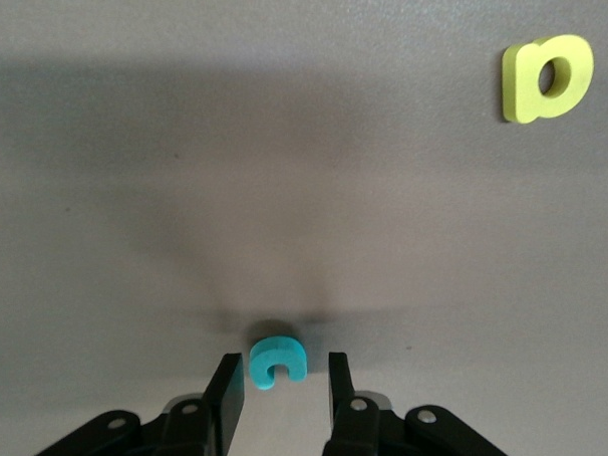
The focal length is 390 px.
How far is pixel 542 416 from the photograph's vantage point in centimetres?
19.8

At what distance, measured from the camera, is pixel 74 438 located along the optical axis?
102 mm

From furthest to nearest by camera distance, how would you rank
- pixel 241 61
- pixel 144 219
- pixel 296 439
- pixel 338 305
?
pixel 296 439, pixel 338 305, pixel 144 219, pixel 241 61

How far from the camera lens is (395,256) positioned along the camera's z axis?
5.99 inches

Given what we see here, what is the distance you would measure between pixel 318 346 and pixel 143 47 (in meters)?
0.129

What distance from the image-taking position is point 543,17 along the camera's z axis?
0.118 metres

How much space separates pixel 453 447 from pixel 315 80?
0.110m

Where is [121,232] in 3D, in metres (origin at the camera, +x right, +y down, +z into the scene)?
(-0.066, 0.002, 0.141)

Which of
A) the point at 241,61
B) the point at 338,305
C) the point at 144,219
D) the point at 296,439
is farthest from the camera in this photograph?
the point at 296,439

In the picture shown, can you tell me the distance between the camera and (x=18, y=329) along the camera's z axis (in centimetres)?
15.5

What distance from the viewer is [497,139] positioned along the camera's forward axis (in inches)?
5.29

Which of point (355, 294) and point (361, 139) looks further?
point (355, 294)

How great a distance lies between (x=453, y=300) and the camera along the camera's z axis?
163 millimetres

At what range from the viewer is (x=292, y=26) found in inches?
4.56

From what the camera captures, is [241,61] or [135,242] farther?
[135,242]

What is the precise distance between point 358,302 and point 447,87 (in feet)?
0.287

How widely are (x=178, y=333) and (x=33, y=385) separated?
0.227 feet

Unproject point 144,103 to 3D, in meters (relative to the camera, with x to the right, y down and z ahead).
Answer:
(-0.050, -0.039, 0.123)

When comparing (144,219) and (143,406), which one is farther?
(143,406)

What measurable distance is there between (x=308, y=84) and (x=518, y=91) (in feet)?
0.217

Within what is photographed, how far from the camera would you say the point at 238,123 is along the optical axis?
0.127 metres

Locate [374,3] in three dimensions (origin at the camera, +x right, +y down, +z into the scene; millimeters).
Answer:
(21, -67, 114)

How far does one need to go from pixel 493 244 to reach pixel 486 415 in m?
0.100
